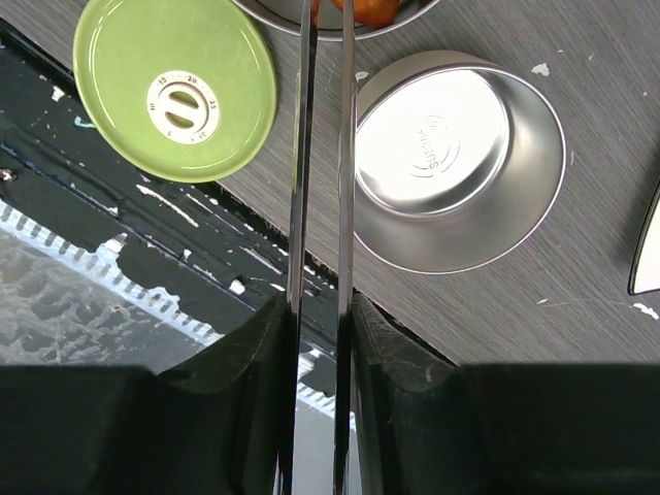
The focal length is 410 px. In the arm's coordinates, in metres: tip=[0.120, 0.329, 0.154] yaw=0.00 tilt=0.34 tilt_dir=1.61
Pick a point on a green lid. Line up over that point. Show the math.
Green lid: at (175, 74)
Spot straight below the gripper: (324, 170)
Gap right in the picture ≈ -0.084 m
Gap up in the picture ≈ 0.062 m
Picture right, in the arm's axes = (cos(yaw), sin(yaw)) = (cos(0.00), sin(0.00)) = (1.000, 0.000)
Picture up, in the arm's axes = (-sin(yaw), cos(yaw)) = (0.000, 1.000)
Move = gap right × picture right + gap up × picture up = -0.084 × (1.000, 0.000) + 0.062 × (0.000, 1.000) = (-0.084, 0.062) m
New position = tip + move = (0.120, 0.329) + (-0.084, 0.062) = (0.036, 0.391) m
Distance to move = √((-0.084)² + 0.062²) = 0.104 m
Lined up before moving (within 0.02 m)? 0.104 ≥ 0.02, so no
